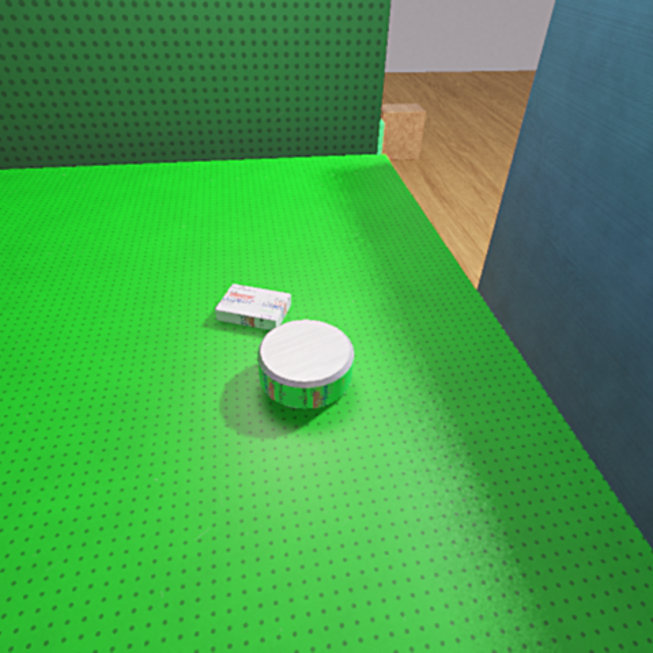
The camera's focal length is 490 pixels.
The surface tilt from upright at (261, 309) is 89 degrees.
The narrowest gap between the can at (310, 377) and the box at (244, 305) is 2.7 cm.
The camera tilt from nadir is 50 degrees.
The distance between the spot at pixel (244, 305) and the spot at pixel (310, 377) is 14.1 cm.
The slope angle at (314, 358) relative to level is 0 degrees.
